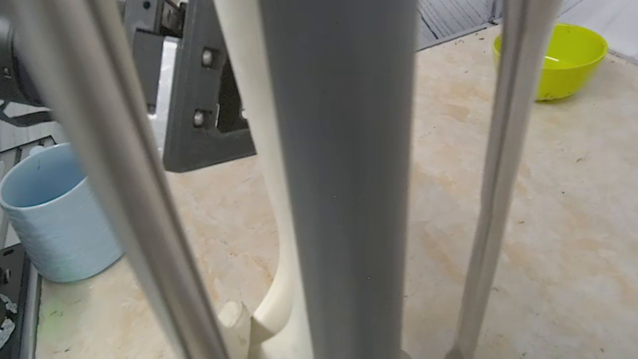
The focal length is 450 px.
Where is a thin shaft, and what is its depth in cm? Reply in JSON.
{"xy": [67, 13], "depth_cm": 4.4}
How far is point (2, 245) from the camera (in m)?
0.459
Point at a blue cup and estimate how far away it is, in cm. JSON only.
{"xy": [67, 257], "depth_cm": 39.5}
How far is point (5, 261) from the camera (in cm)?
42.3
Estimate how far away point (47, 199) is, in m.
0.429
